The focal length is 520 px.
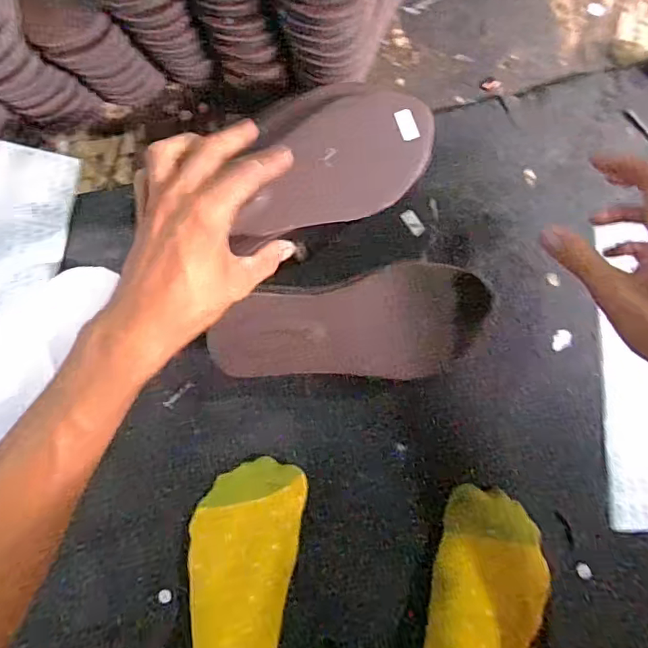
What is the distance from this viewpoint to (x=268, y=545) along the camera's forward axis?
50.8cm

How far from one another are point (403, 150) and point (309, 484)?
0.32 metres

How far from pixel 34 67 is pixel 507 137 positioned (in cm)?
43.7

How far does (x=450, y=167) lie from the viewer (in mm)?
489

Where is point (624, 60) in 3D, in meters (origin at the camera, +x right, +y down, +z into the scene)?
(0.294, -0.258, 0.467)

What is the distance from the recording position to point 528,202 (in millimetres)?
486

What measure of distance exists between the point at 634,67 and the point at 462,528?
46.2 centimetres

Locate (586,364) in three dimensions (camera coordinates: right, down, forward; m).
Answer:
(0.246, 0.031, 0.505)

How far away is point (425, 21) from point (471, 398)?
385mm

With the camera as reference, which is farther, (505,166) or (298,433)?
(298,433)

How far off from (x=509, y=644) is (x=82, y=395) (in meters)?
0.41

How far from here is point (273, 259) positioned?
0.40 m

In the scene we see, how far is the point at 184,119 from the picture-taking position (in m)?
0.52

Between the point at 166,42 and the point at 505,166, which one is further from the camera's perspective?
the point at 505,166

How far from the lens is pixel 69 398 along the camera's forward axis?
0.32 m

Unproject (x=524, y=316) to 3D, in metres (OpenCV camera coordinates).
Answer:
(0.193, -0.012, 0.509)

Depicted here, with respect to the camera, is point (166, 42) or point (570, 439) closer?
point (166, 42)

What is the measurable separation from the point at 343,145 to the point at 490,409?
289 millimetres

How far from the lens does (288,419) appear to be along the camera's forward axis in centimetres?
53.8

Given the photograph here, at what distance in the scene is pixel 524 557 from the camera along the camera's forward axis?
52.1cm

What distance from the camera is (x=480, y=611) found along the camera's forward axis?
19.86 inches
